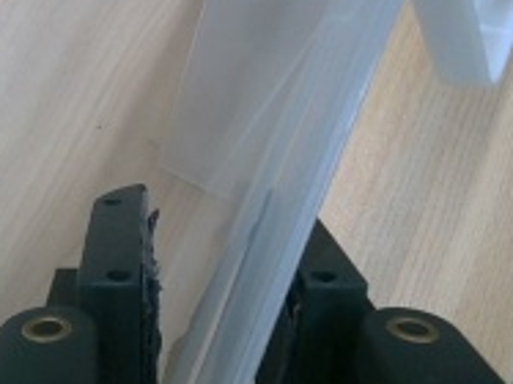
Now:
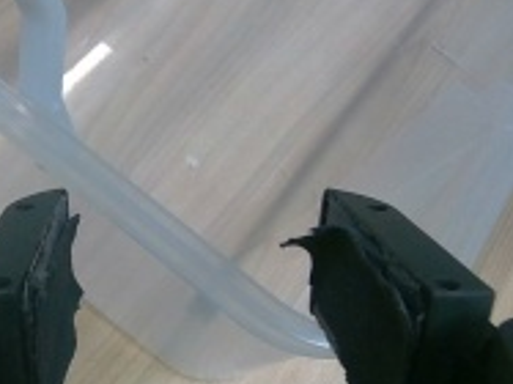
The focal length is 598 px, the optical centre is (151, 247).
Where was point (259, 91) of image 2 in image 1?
[48, 6]
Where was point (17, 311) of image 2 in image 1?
on the gripper
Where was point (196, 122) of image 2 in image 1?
out of view
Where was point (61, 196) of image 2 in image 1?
moved
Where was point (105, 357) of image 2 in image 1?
out of view
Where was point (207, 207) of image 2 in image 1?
out of view
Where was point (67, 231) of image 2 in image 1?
on the gripper
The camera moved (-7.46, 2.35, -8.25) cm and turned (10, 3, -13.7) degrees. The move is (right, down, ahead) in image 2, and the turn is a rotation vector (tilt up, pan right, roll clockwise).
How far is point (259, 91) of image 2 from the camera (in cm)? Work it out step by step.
Same point in image 1: (48, 6)
Lens distortion: small
Corrected for the turn = (48, 6) rotated by (-10, -3, 13.7) degrees = (68, 98)
Shift in x = 68 − 259 = -191 px
Pixels from centre = 68 − 151 = -83 px
Depth = (focal length × move right − pixels from centre × move ahead) ÷ shift = (598 × (-7.46) − (-83) × (-8.25)) ÷ (-191) = (-4461.08 − 684.75) ÷ (-191) = -5145.83 ÷ (-191) = 26.9 cm
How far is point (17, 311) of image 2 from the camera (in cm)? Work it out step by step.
Same point in image 1: it moves with the camera, so can't triangulate
Depth by eye ≈ 7.9 cm
